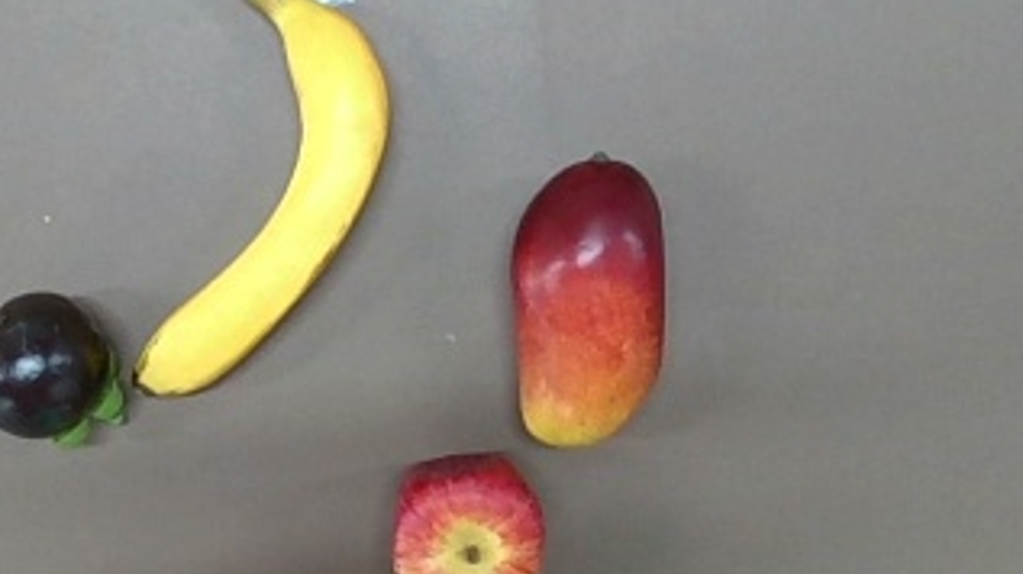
To slide the banana toward the centre of the photo, which side of it should I push, left or right?
left
Which half of the photo could be discarded by mistake without losing the banana, right or left?
right
